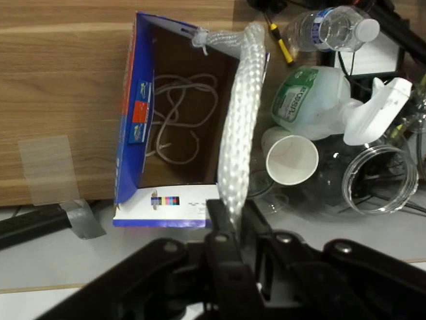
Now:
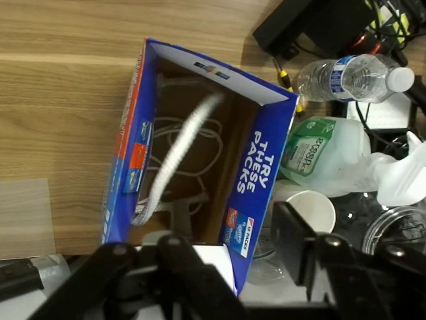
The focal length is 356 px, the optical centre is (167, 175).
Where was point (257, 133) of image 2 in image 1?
hidden
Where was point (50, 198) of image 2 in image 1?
[71, 152]
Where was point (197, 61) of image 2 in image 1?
[182, 27]
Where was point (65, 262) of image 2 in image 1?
[88, 205]
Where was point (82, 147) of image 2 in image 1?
[94, 106]
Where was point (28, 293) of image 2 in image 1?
[60, 231]
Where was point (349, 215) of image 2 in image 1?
[334, 155]
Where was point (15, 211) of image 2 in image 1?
[43, 164]
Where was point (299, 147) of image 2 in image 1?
[287, 95]
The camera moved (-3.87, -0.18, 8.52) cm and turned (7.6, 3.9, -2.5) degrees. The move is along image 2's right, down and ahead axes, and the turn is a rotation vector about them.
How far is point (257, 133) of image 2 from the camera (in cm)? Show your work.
In image 1: hidden, so can't triangulate
Depth ≈ 43.6 cm
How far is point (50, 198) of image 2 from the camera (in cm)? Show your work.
In image 1: (71, 152)
Lens distortion: small
With the camera's turn undone = (71, 152) rotated by (-7.6, -3.9, 2.5) degrees = (45, 195)
Disparity in x = 45 - 50 = -5 px, too small to triangulate
Depth ≈ 58.3 cm
